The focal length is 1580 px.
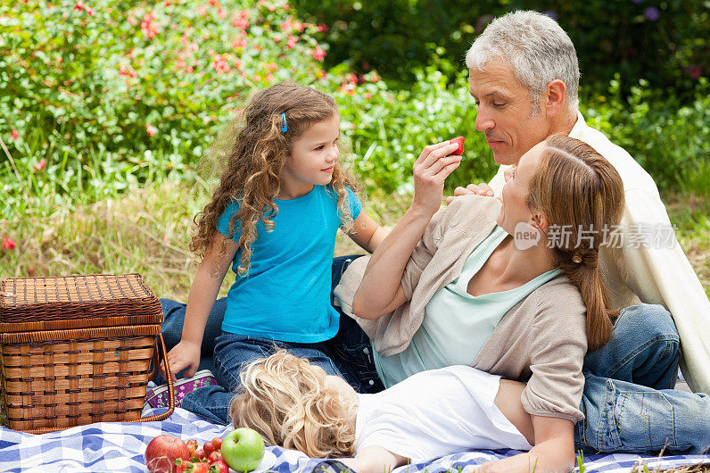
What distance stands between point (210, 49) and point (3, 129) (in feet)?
6.78

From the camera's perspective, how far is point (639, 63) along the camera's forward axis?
1614cm

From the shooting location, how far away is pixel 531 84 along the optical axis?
5.91m

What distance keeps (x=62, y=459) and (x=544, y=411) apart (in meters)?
1.52

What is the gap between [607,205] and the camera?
16.5 ft

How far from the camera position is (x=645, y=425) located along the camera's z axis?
5168mm

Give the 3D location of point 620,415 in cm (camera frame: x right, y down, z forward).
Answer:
(87, 58, 515)

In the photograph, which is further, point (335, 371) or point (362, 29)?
point (362, 29)

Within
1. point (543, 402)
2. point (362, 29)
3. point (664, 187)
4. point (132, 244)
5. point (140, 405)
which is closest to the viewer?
point (543, 402)

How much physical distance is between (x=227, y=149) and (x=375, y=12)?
10.3 m

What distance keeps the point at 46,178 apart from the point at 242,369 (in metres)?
4.63

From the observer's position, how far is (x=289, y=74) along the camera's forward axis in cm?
1205

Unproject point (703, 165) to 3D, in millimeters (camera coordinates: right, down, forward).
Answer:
(2648, -539, 12008)

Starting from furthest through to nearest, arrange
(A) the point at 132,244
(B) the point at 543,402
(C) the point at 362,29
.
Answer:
(C) the point at 362,29 > (A) the point at 132,244 > (B) the point at 543,402

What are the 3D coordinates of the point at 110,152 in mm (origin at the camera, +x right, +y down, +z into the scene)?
(-1654, -569, 10672)

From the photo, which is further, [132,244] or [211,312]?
[132,244]

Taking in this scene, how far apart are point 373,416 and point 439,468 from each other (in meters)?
0.32

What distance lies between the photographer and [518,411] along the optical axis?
16.7ft

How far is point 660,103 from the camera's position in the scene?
1489 cm

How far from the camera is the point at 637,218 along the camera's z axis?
18.2 ft

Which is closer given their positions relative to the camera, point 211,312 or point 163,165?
point 211,312

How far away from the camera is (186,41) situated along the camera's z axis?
11320 mm

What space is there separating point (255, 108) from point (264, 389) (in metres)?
1.42
